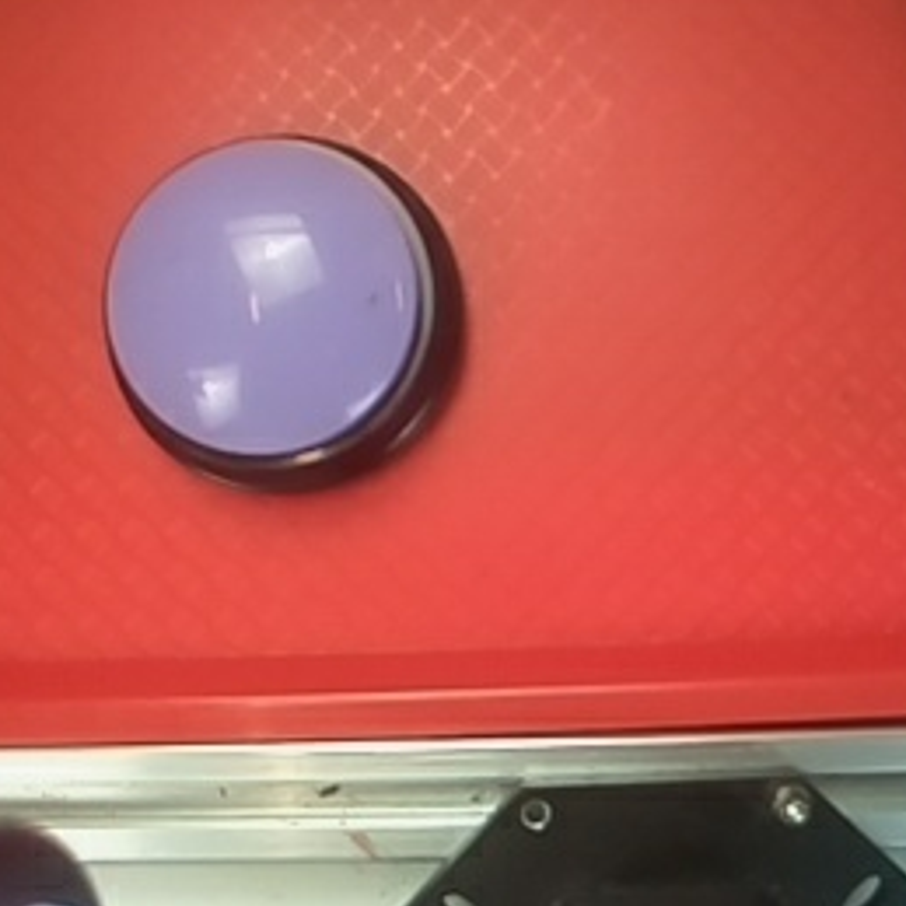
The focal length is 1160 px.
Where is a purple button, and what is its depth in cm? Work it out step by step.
Location: (285, 288)
Opposite edges: (110, 313), (456, 313)
Size in pixels = 456 - 110 = 346 px
Real size ≈ 8.1 cm
Depth = focal length · real size / size in pixels = 1160 · 8.1 / 346 = 27.2 cm
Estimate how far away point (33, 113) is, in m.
0.299
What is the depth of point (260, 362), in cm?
26.6
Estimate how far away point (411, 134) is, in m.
0.300
